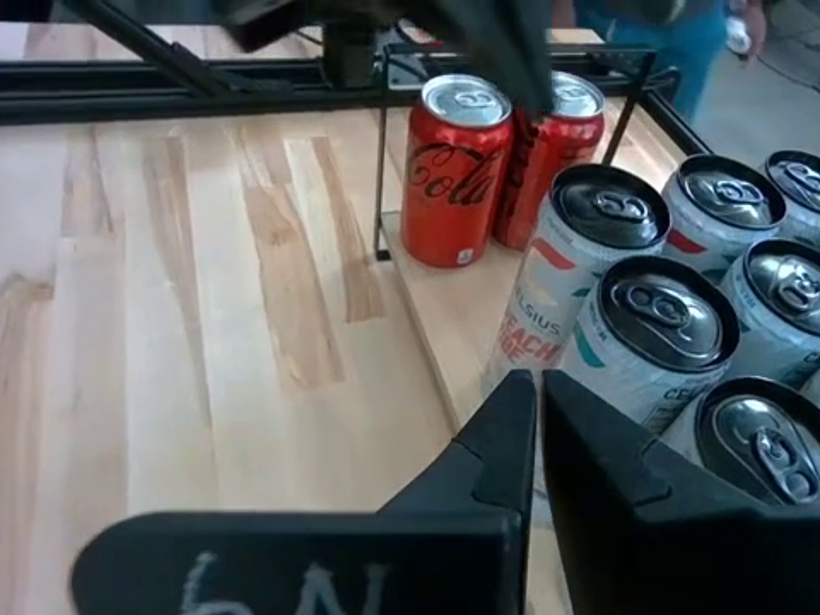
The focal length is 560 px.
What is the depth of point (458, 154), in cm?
32.2
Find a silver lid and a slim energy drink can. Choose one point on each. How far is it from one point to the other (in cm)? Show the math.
Silver lid: at (465, 99), depth ≈ 32.9 cm
Slim energy drink can: at (726, 204), depth ≈ 25.7 cm
Difference across the image ≈ 14.5 cm
Depth difference = 32.9 - 25.7 = 7.2 cm
Distance = sqrt(difference across the image^2 + depth difference^2) = sqrt(14.5^2 + 7.2^2) = 16.2 cm
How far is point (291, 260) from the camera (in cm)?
44.6
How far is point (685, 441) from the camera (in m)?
0.175
